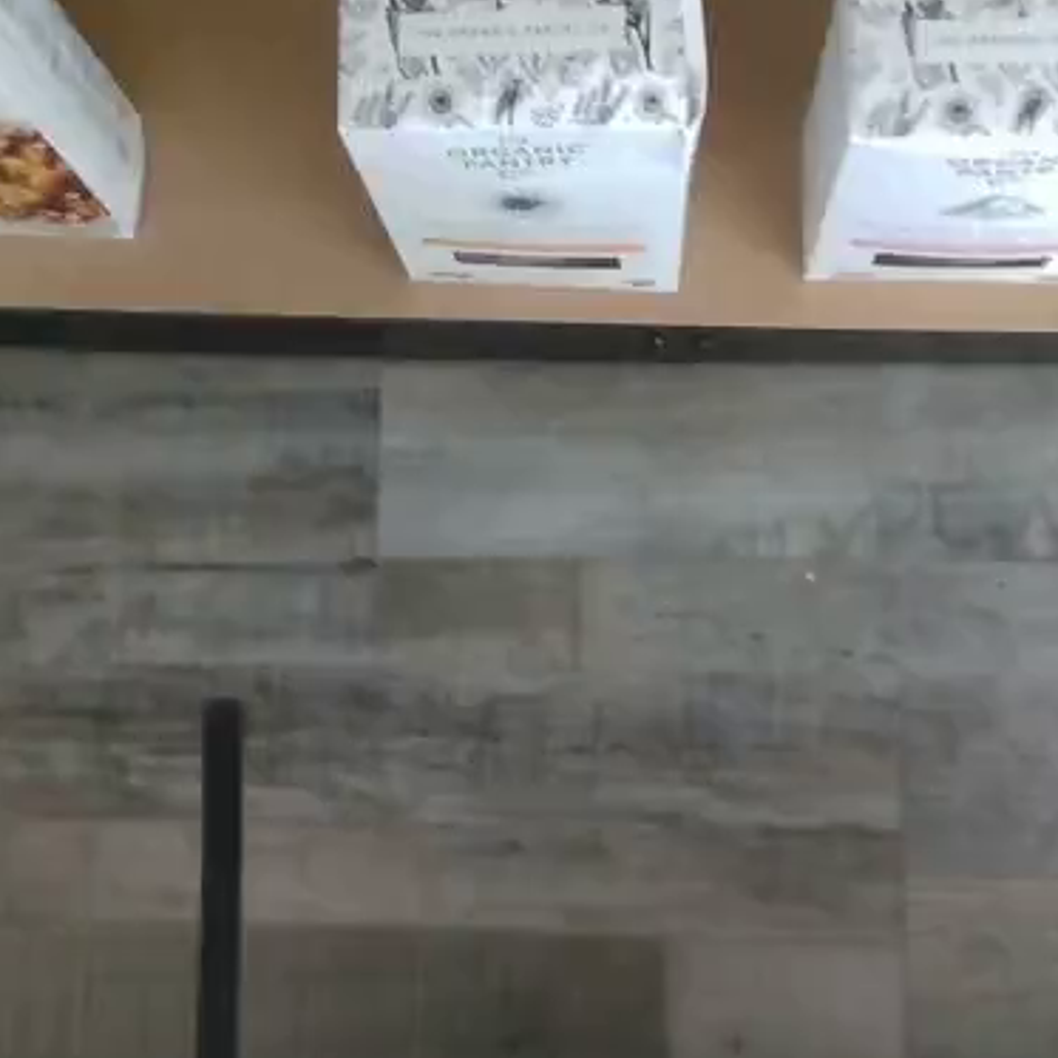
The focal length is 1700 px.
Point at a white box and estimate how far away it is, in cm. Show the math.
Pixel: (523, 100)
Endpoints: (340, 119), (698, 126)
Span in pixels = √((698 − 340)² + (126 − 119)²) = 358 px
Physical span ≈ 12.1 cm
Distance from the camera = focal length × physical span ÷ span in pixels = 1700 × 12.1 ÷ 358 = 57.5 cm
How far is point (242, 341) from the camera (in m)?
0.820
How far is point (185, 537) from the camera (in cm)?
82.3
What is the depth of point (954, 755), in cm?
78.3
